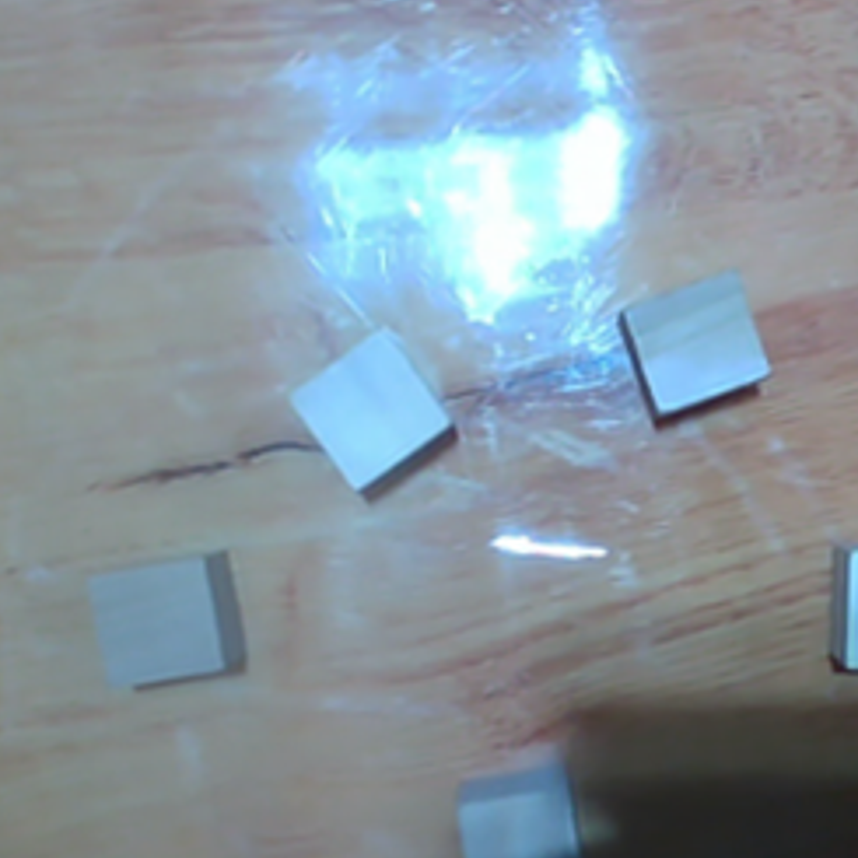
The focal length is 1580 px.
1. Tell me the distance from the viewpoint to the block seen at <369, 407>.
Approx. 0.393 meters.
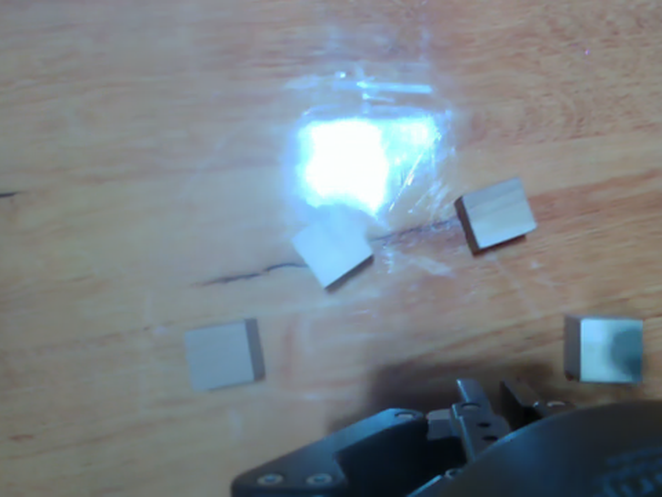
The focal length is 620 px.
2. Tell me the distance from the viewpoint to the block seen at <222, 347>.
Approx. 0.297 meters.
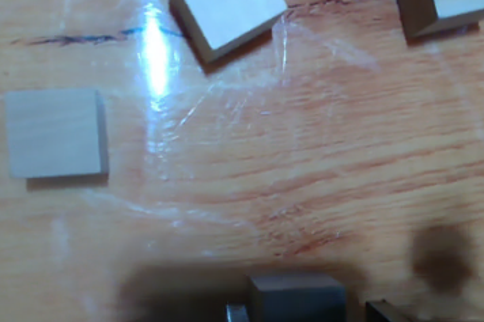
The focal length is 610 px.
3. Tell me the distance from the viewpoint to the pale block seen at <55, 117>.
Approx. 0.203 meters.
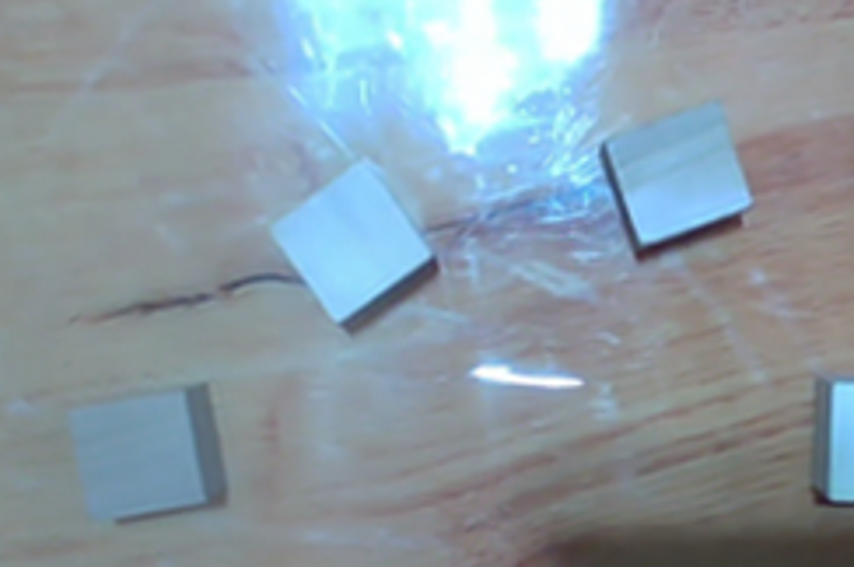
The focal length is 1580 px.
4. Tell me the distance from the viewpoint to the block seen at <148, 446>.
Approx. 0.393 meters.
